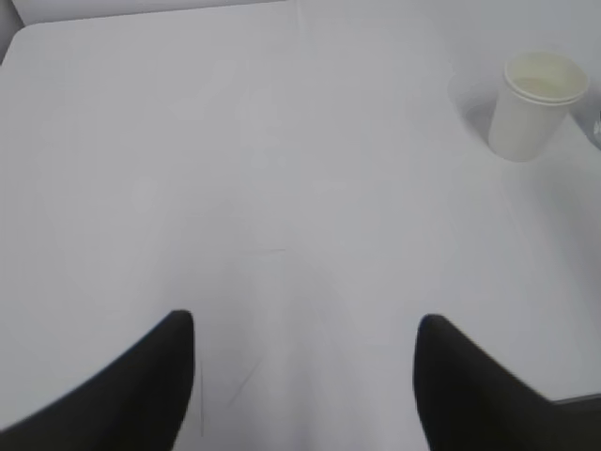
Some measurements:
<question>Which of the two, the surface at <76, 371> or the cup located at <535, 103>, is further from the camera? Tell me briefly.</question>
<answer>The cup located at <535, 103>, by depth.</answer>
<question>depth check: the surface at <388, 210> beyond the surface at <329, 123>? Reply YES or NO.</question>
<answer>NO</answer>
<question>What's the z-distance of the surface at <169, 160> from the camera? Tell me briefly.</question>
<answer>Looks like 47.1 cm.</answer>
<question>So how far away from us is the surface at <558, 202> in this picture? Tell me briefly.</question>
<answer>That's 42.7 cm.</answer>
